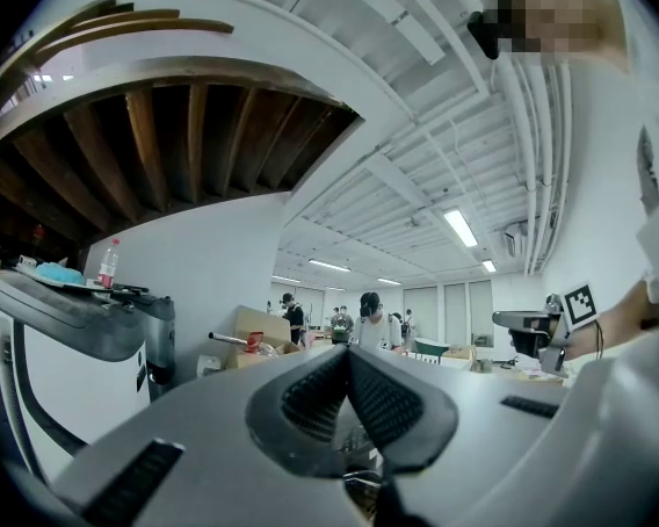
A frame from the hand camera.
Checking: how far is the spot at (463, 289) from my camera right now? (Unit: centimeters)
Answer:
~421.8 centimeters.
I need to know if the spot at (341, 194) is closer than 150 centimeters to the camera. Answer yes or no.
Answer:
No.
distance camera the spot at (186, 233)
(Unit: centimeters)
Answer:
~131.0 centimeters.
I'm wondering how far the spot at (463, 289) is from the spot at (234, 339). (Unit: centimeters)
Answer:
~550.4 centimeters.
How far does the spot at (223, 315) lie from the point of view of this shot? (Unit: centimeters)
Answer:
~146.2 centimeters.
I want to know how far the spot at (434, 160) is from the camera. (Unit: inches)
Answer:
~54.0 inches.
